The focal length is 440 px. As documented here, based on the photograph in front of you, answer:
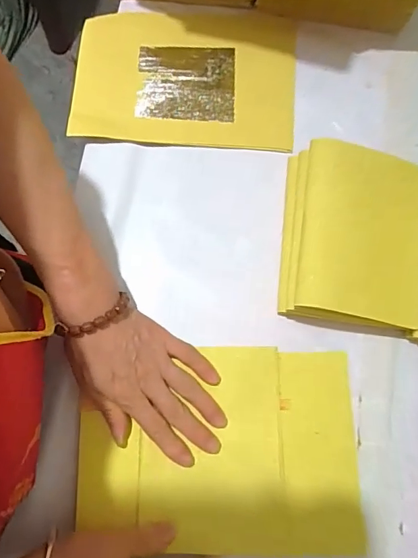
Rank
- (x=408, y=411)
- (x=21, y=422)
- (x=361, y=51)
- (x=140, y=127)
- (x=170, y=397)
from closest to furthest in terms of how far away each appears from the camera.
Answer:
(x=21, y=422)
(x=170, y=397)
(x=408, y=411)
(x=140, y=127)
(x=361, y=51)

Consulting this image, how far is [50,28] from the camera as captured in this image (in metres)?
1.68

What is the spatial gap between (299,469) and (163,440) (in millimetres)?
112

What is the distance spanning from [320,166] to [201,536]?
333 mm

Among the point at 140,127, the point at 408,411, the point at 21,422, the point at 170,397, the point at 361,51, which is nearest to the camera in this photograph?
the point at 21,422

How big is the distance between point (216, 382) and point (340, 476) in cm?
12.2

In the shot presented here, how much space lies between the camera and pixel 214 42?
486 mm

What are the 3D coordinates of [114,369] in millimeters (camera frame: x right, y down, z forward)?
(-72, 69, 331)

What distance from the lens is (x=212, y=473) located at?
13.98 inches

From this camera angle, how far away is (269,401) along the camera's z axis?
0.37 metres

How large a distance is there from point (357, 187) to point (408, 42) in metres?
0.21

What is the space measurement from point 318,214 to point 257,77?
0.17m

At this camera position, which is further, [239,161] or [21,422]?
[239,161]

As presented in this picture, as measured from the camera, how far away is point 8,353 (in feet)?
0.78

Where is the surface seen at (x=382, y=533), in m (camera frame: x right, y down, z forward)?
(0.141, 0.208, 0.364)

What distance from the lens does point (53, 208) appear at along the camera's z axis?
0.31 metres

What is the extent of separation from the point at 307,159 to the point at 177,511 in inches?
12.93

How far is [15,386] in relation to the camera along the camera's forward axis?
0.26 meters

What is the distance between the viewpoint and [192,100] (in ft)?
1.52

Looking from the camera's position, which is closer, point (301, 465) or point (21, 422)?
point (21, 422)

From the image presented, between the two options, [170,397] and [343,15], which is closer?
[170,397]

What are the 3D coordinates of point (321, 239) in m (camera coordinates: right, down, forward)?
(0.102, -0.035, 0.407)

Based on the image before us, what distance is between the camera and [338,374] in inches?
14.88
